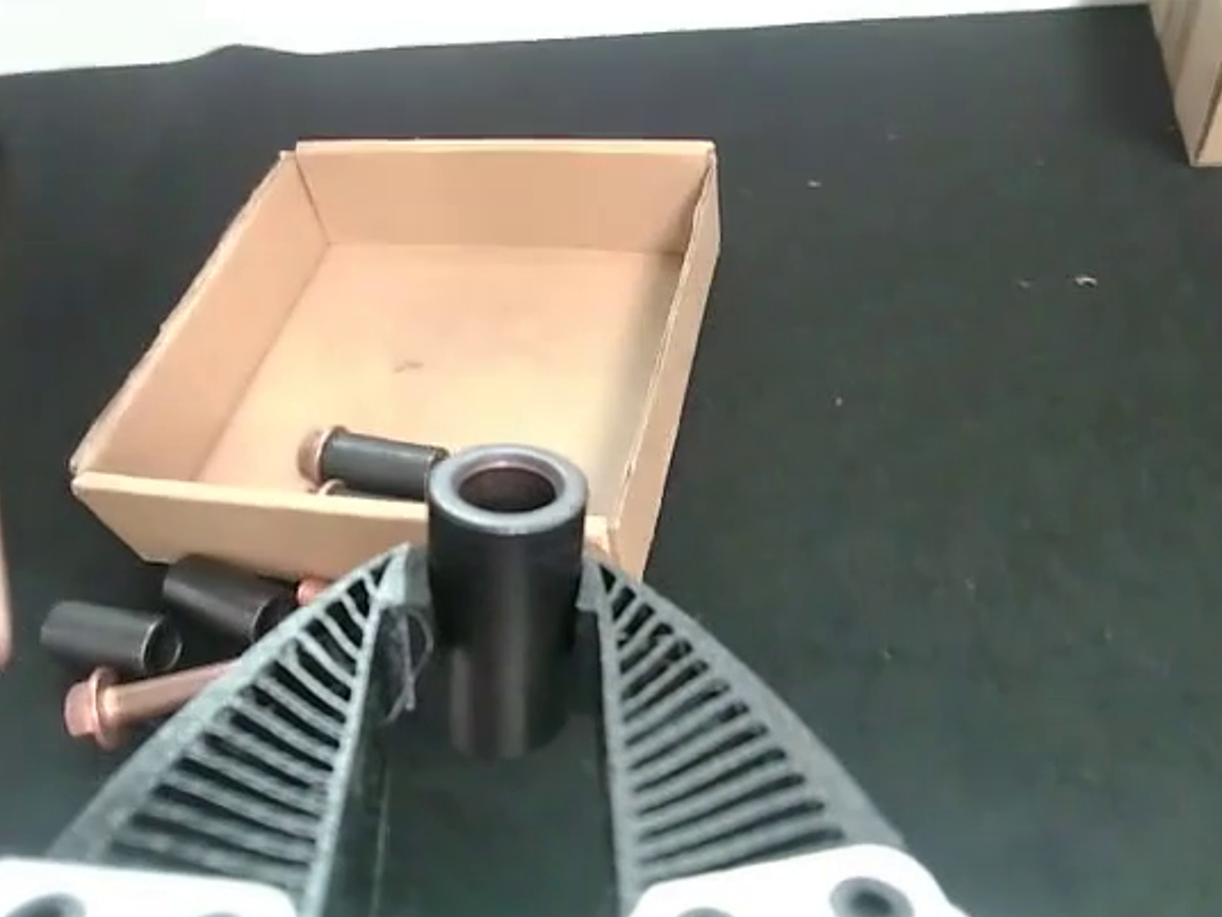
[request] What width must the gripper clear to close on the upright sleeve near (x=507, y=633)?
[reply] It's about 1.8 centimetres across.
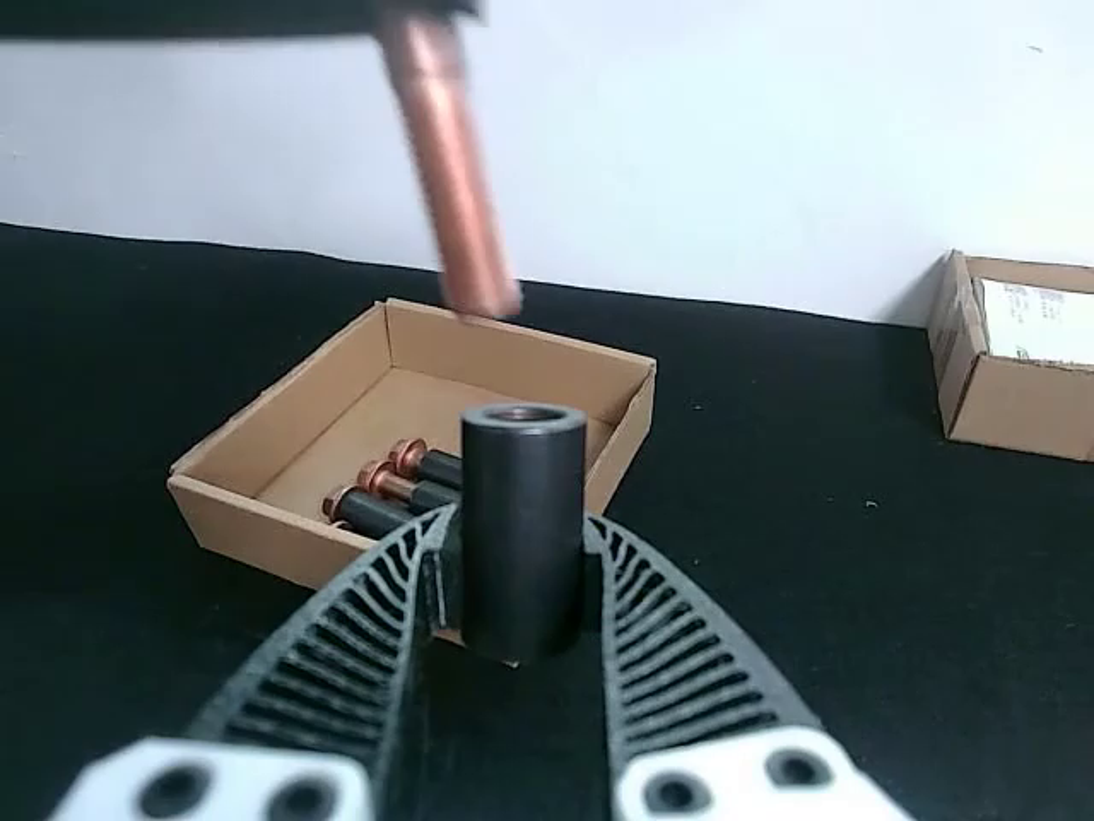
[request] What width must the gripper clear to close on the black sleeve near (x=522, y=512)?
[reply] It's about 1.9 centimetres across.
